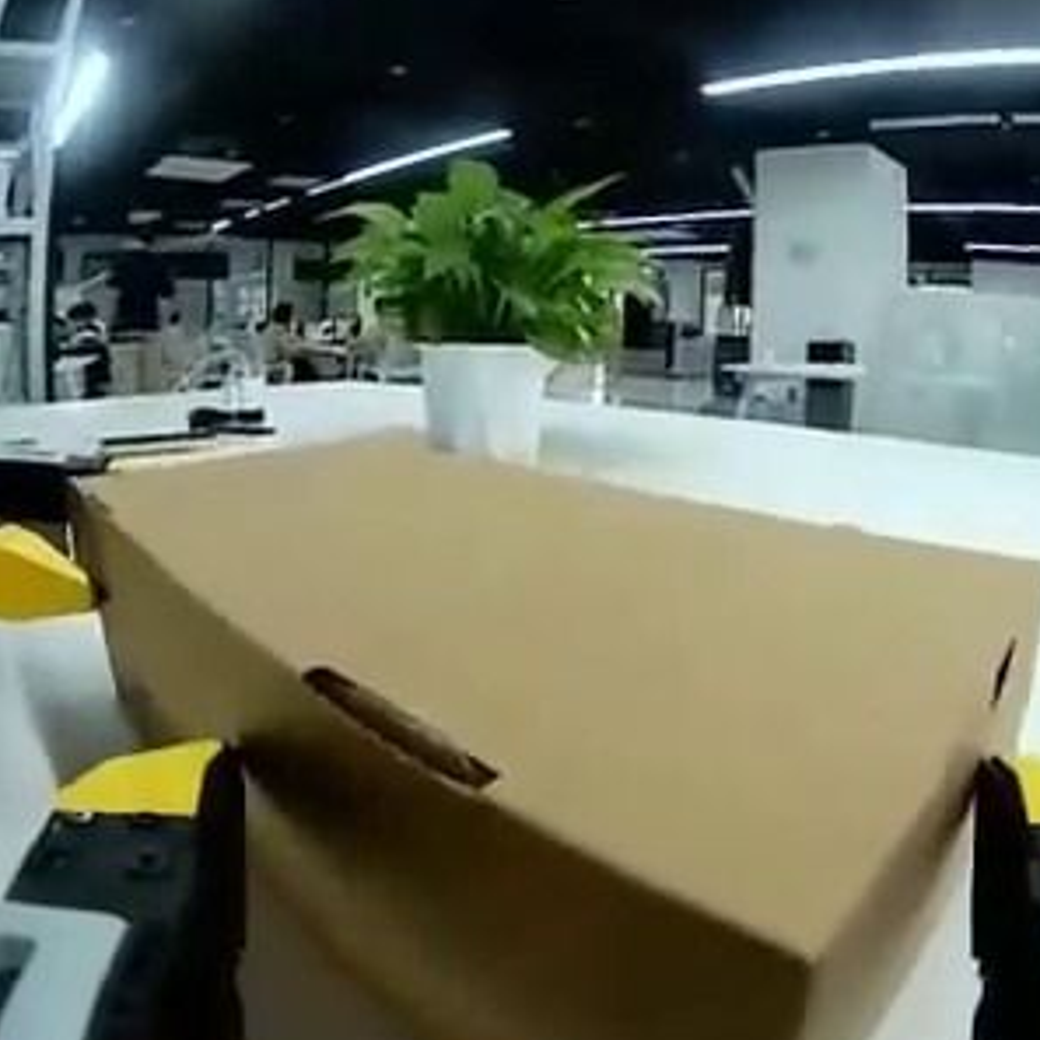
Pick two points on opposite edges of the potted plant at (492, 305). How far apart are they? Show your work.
Physical size ≈ 26.2 cm
Endpoints: (418, 343), (624, 238)
Size in pixels = √((624 − 418)² + (343 − 238)²) = 231 px
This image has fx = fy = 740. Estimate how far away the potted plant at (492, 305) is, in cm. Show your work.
Distance = focal length × physical size / size in pixels = 740 × 26.2 / 231 = 83.9 cm
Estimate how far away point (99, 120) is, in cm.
403.8
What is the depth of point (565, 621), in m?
0.13
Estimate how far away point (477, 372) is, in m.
0.81
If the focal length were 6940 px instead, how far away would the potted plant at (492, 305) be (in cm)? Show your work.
Distance = focal length × physical size / size in pixels = 6940 × 26.2 / 231 = 787.1 cm
